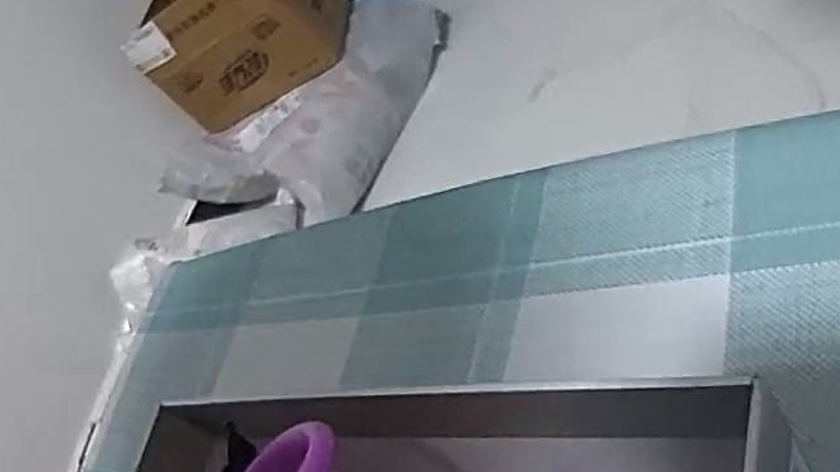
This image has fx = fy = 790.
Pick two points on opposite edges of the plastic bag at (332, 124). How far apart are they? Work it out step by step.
Physical span ≈ 39.9 cm
Edges: (240, 200), (444, 33)
Apparent span = sqrt((444 - 240)^2 + (200 - 33)^2) = 264 px
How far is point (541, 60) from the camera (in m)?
1.044
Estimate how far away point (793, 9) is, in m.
0.856
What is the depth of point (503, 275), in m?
0.268
